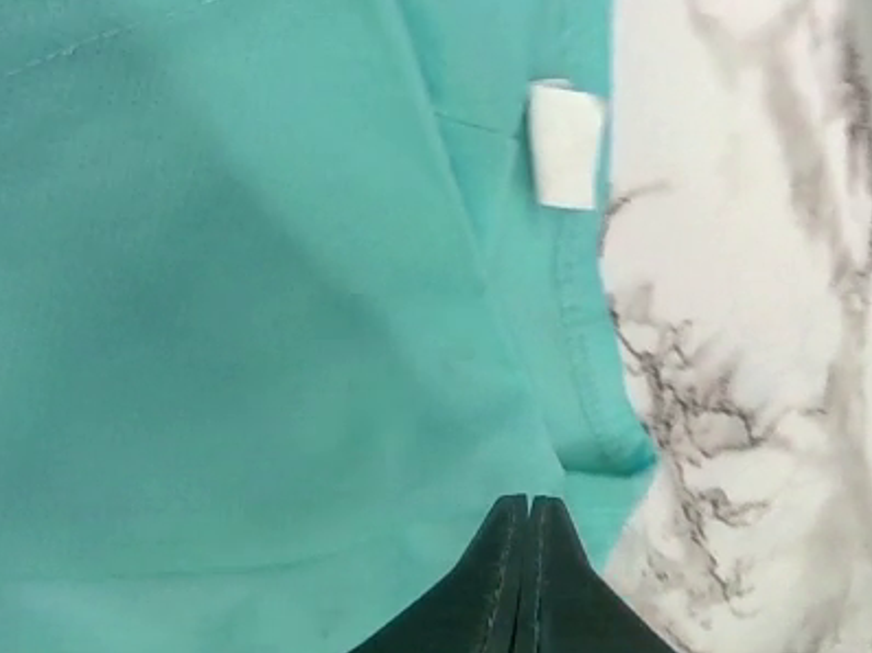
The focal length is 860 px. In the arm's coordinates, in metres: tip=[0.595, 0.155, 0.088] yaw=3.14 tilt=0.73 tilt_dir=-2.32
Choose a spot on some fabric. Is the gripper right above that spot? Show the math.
Fabric: at (226, 310)
Going straight down, the gripper lands at: (402, 410)
Gap right in the picture ~ -0.034 m
Gap up in the picture ~ 0.028 m
Picture right, in the arm's axes = (cos(yaw), sin(yaw)) = (cos(3.14), sin(3.14)) = (-1.000, 0.002)
Picture up, in the arm's axes = (-sin(yaw), cos(yaw)) = (-0.002, -1.000)
Move = gap right * picture right + gap up * picture up = -0.034 * (-1.000, 0.002) + 0.028 * (-0.002, -1.000) = (0.034, -0.028) m
New position = tip + move = (0.595, 0.155) + (0.034, -0.028) = (0.629, 0.127) m
Distance to move = sqrt(0.034**2 + (-0.028)**2) = 0.044 m
Lined up (within 0.02 m)? 0.044 >= 0.02, so no
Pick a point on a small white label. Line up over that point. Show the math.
Small white label: at (564, 115)
Going straight down, the gripper lands at: (402, 410)
Gap right in the picture ~ 0.040 m
Gap up in the picture ~ 0.064 m
Picture right, in the arm's axes = (cos(yaw), sin(yaw)) = (cos(3.14), sin(3.14)) = (-1.000, 0.002)
Picture up, in the arm's axes = (-sin(yaw), cos(yaw)) = (-0.002, -1.000)
Move = gap right * picture right + gap up * picture up = 0.040 * (-1.000, 0.002) + 0.064 * (-0.002, -1.000) = (-0.040, -0.064) m
New position = tip + move = (0.595, 0.155) + (-0.040, -0.064) = (0.555, 0.091) m
Distance to move = sqrt((-0.040)**2 + (-0.064)**2) = 0.075 m
Already lined up (within 0.02 m)? 0.075 >= 0.02, so no
